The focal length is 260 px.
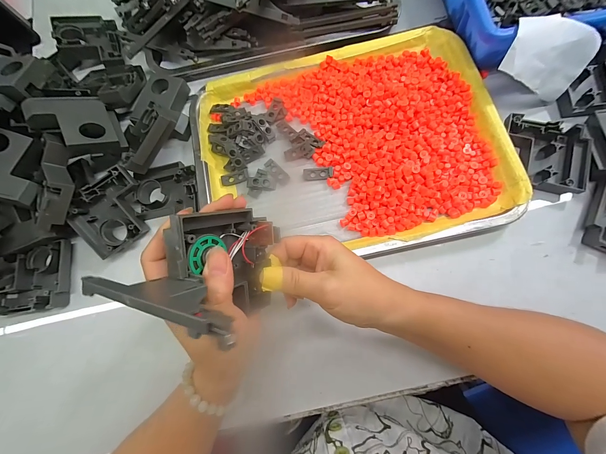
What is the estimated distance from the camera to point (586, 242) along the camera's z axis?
0.273m

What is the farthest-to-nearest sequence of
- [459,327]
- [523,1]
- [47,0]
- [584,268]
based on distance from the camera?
[47,0] > [523,1] > [584,268] > [459,327]

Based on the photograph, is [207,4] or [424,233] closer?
[424,233]

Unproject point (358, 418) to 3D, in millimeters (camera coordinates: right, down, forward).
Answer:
(57, 196, 266)

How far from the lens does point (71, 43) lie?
35.2cm

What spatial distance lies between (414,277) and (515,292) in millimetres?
101

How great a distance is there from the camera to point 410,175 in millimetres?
280

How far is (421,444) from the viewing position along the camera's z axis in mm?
219

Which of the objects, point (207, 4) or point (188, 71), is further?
point (188, 71)

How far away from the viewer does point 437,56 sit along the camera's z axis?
329 mm

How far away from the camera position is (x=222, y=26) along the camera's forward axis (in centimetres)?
32.4

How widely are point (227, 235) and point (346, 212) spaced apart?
0.146 m

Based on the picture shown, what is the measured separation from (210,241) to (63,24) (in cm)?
43.4

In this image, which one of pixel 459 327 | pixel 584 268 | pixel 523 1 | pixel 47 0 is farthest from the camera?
pixel 47 0

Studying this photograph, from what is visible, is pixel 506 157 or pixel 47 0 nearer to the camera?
pixel 506 157

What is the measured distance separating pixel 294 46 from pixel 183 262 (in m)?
0.328

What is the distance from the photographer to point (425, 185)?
286 mm

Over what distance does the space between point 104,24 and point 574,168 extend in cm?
63.2

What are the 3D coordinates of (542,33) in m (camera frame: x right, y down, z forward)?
(0.239, -0.194, 0.261)

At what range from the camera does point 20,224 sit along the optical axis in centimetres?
29.3

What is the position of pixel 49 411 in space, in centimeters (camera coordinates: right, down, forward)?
(-28.4, 20.7, 29.2)

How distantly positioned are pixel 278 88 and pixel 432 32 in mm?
205

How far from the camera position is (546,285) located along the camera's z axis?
0.874 feet
